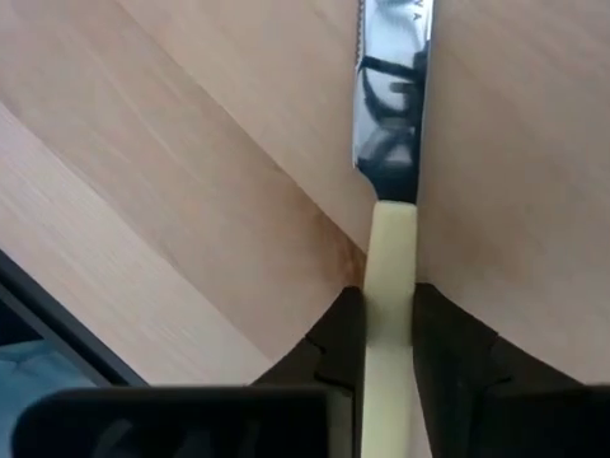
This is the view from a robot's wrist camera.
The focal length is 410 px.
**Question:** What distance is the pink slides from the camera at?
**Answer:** I can't spot any pink slides.

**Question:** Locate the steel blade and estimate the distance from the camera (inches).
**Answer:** (393, 88), 3.6 in

